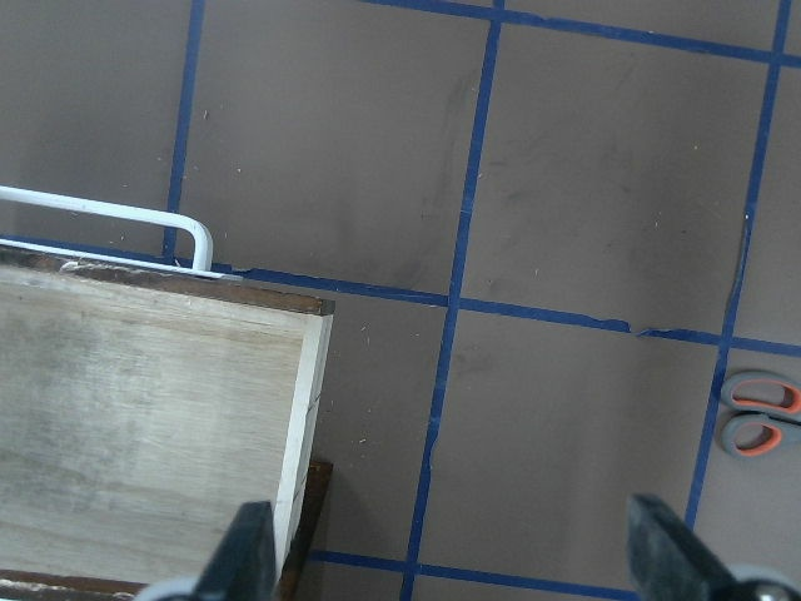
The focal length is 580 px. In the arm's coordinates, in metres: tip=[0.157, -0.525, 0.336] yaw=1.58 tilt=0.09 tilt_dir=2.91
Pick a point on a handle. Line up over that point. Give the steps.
Handle: at (732, 395)
Spot straight below the gripper: (412, 361)
Gap right in the image ≈ 0.278 m
Gap up in the image ≈ -0.035 m
Image right, in the arm's axes = (cos(yaw), sin(yaw)) = (cos(1.58), sin(1.58)) = (-0.009, 1.000)
Image up, in the arm's axes = (-sin(yaw), cos(yaw)) = (-1.000, -0.009)
Move = gap right × image right + gap up × image up = 0.278 × (-0.009, 1.000) + (-0.035) × (-1.000, -0.009) = (0.032, 0.278) m
Target = tip + move = (0.157, -0.525) + (0.032, 0.278) = (0.189, -0.247) m
Length of the move = √(0.032² + 0.278²) = 0.280 m
Lined up already (within 0.02 m)? 0.280 ≥ 0.02, so no
